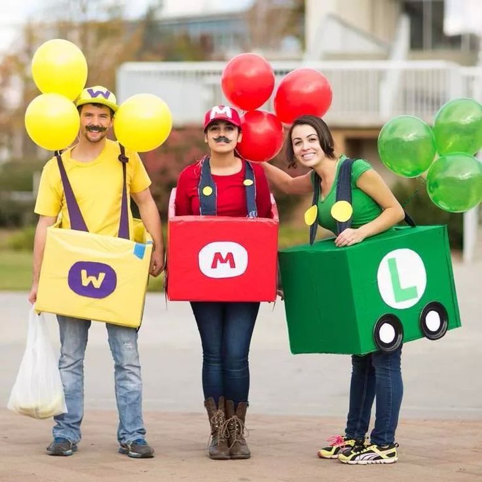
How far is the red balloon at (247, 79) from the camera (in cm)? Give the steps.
Edge pixels: (247, 53), (247, 111)
Physical size ≈ 31.8 cm
Size in pixels = 111 - 53 = 58 px
Focal length ≈ 2200 px
Depth = focal length * physical size / size in pixels = 2200 * 31.8 / 58 = 1206.2 cm
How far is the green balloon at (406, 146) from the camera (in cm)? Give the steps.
Edge pixels: (407, 115), (407, 178)
Physical size ≈ 32.7 cm
Size in pixels = 178 - 115 = 63 px
Depth = focal length * physical size / size in pixels = 2200 * 32.7 / 63 = 1141.9 cm
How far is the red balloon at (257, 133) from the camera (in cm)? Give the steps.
Edge pixels: (260, 109), (260, 162)
Physical size ≈ 28.0 cm
Size in pixels = 162 - 109 = 53 px
Depth = focal length * physical size / size in pixels = 2200 * 28.0 / 53 = 1162.3 cm
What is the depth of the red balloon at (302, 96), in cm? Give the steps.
Edge pixels: (273, 96), (332, 96)
Physical size ≈ 31.7 cm
Size in pixels = 332 - 273 = 59 px
Depth = focal length * physical size / size in pixels = 2200 * 31.7 / 59 = 1182.0 cm
